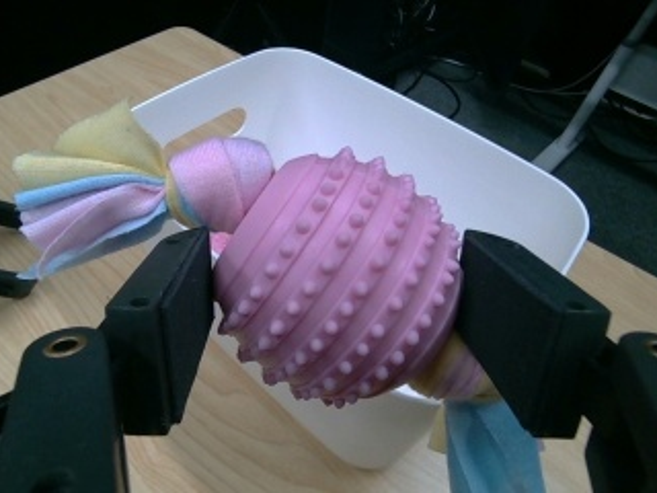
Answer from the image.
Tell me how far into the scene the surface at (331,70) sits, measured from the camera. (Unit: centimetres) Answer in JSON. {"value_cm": 33.4}
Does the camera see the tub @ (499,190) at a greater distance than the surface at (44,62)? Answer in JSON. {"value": false}
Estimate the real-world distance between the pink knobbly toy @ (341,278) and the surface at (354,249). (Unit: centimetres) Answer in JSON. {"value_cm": 0.6}
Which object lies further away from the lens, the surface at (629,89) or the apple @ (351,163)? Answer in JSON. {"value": null}
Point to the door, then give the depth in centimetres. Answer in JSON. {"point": null, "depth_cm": null}
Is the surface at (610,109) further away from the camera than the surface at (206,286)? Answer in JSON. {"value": true}
